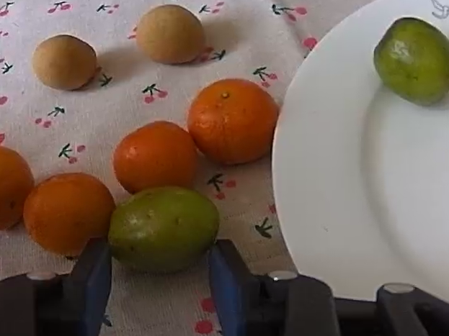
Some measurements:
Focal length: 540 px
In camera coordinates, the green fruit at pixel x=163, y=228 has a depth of 0.156m.
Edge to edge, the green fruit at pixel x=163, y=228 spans 0.032m.
